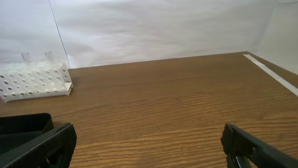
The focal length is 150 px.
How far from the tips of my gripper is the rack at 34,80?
approx. 44.6 cm
